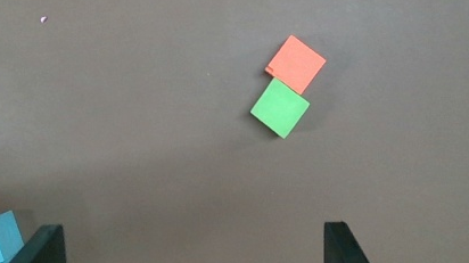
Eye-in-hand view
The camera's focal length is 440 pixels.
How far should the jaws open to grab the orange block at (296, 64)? around 58 millimetres
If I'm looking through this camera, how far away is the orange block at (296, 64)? around 594 millimetres
